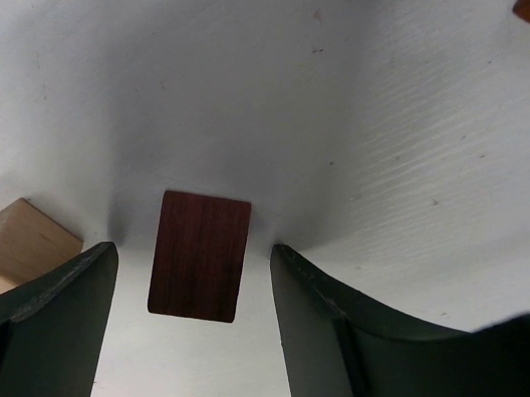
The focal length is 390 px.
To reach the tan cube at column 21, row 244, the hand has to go left.
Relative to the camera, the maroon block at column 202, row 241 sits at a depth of 0.129 meters.
